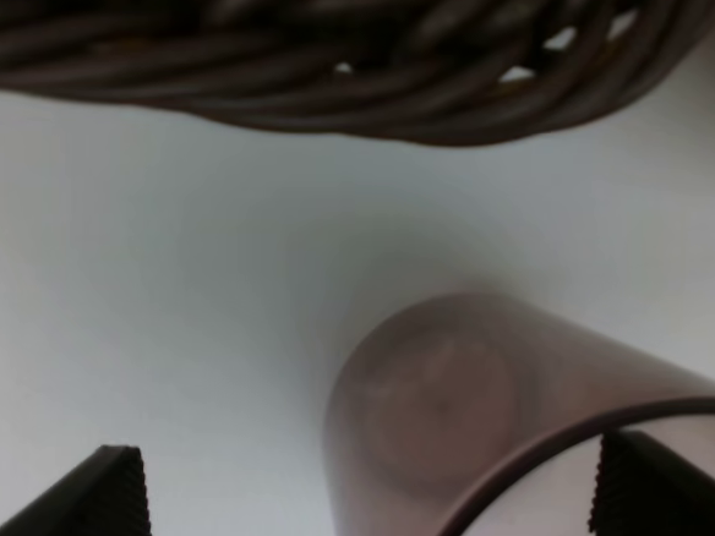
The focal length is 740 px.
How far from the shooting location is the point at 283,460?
0.570 feet

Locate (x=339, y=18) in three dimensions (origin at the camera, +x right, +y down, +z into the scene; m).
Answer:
(-0.001, -0.021, 0.063)

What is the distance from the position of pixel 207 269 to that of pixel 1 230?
0.140ft

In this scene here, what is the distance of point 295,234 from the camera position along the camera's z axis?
0.167m

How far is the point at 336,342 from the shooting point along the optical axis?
171 mm

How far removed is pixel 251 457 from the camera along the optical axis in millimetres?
173

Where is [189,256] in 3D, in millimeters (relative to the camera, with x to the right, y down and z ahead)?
(-37, -3, 164)

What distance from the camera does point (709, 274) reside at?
0.597 ft

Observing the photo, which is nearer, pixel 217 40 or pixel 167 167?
pixel 217 40

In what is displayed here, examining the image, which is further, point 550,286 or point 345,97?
point 550,286

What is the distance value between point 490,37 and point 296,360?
114mm

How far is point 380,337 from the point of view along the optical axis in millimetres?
172

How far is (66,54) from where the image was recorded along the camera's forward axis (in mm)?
61

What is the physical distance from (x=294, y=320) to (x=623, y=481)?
82mm

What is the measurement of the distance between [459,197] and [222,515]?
0.302 feet

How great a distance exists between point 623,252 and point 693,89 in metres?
0.041

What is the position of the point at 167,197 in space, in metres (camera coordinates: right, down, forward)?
(-0.041, -0.015, 0.162)

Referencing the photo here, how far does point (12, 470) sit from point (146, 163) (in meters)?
0.074

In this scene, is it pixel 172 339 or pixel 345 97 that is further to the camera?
pixel 172 339

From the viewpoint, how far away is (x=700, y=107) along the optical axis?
0.175 meters

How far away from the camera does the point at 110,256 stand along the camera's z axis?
162mm
